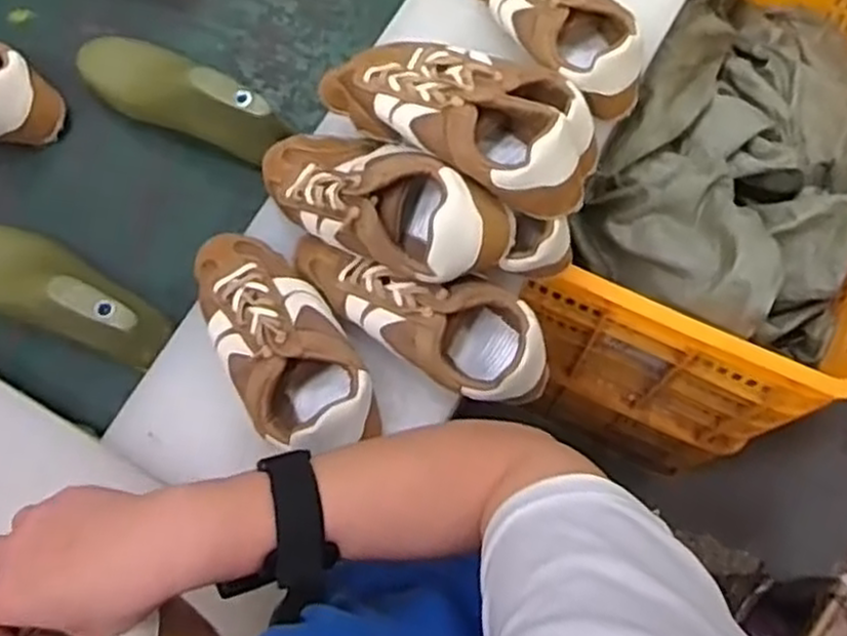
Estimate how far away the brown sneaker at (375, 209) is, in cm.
64.7
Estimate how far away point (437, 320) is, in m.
0.606
